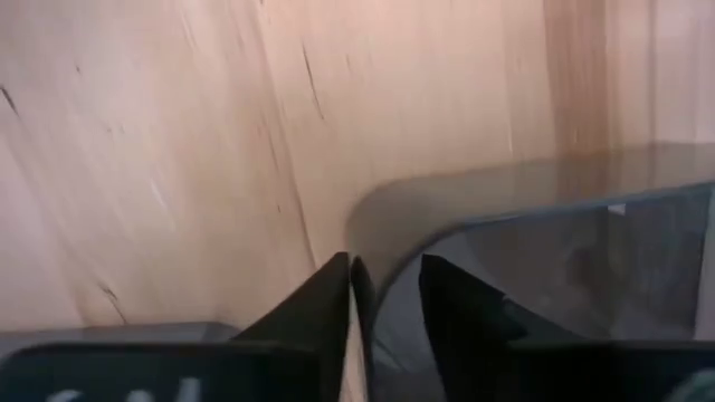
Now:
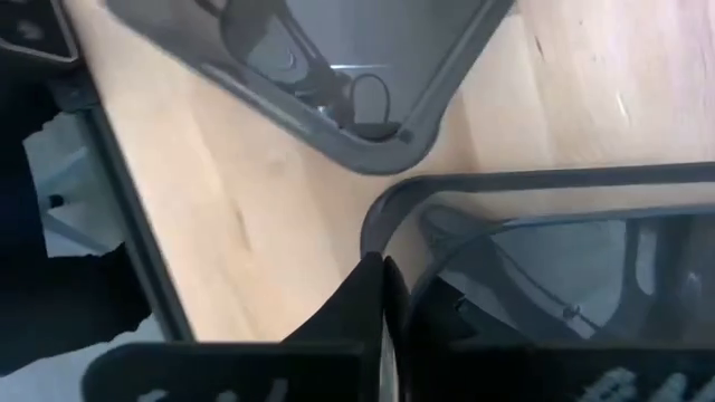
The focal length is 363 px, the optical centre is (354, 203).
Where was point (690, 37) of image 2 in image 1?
[250, 119]
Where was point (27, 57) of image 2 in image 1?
out of view
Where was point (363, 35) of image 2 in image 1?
out of view
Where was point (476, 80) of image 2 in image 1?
out of view
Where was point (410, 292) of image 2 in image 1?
on the gripper
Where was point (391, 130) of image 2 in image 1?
out of view
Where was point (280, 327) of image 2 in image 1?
out of view
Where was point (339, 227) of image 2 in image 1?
out of view
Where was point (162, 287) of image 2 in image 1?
out of view
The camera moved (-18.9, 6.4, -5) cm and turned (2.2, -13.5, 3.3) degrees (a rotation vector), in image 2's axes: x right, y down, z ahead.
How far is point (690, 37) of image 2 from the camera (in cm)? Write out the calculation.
Match in image 1: (250, 119)
Lens distortion: small
With the camera's turn undone = (250, 119) rotated by (-2.2, 13.5, -3.3) degrees = (335, 140)
Disparity in x = 335 - 690 = -355 px
Pixels from centre = 335 - 354 = -19 px
Depth = (focal length × move right - pixels from centre × move ahead) / disparity = (363 × (-18.9) - (-19) × (-5)) / (-355) = (-6860.7 - 95) / (-355) = -6955.7 / (-355) = 19.6 cm
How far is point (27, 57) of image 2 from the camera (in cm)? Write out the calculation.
Match in image 1: out of view, so can't triangulate
Estimated depth ≈ 17.3 cm
